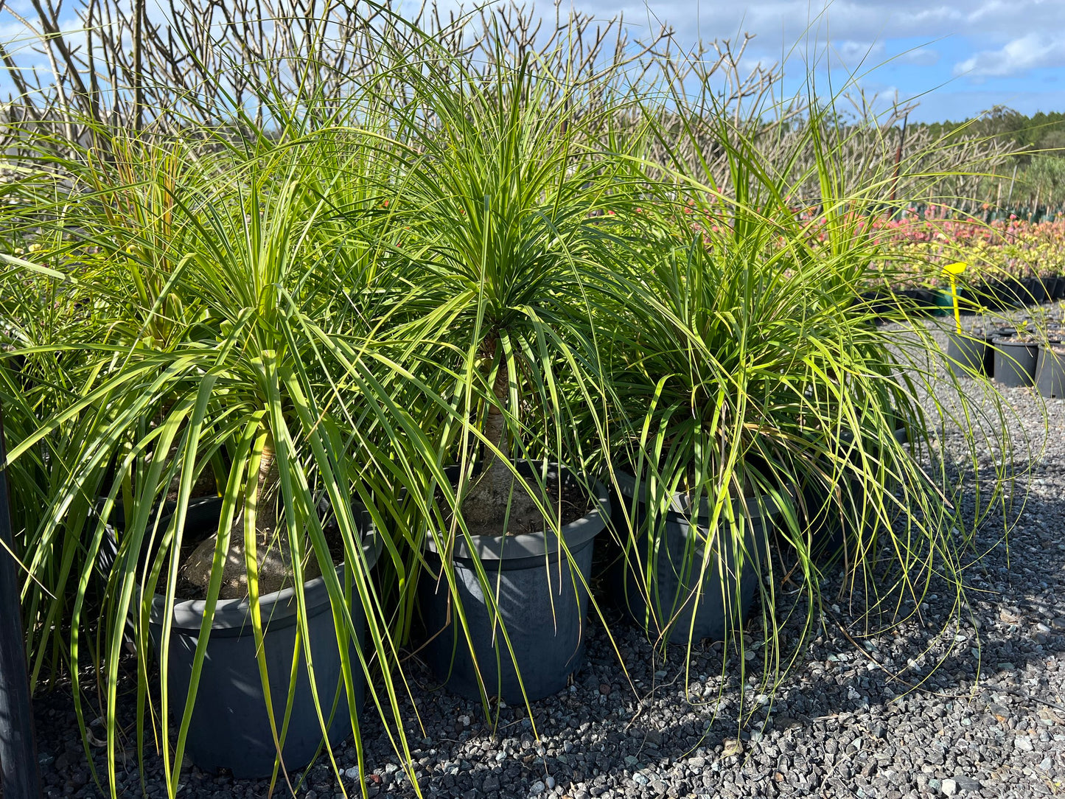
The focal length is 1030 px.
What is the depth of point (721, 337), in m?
2.178
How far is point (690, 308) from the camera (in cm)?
214.9
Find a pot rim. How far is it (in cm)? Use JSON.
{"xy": [268, 601], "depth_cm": 167.3}
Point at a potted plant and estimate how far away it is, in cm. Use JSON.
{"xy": [267, 449], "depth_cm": 175.9}
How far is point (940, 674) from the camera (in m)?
2.191
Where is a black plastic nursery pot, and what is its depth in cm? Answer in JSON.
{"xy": [237, 668], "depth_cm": 173.4}
